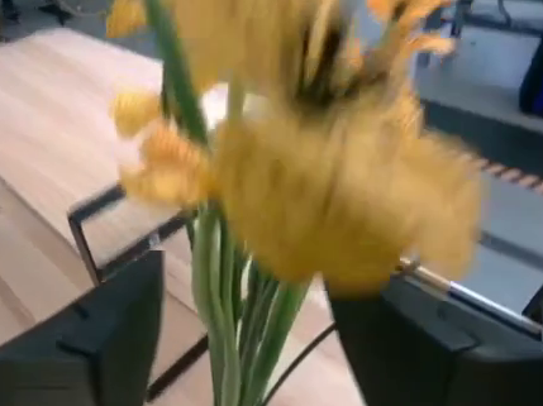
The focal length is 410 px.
Say the depth of the stems near 230,295. 4.7 inches
Relative to the claw's center line in the wrist camera, how far up or down is the stems near 230,295? 0.5 inches down
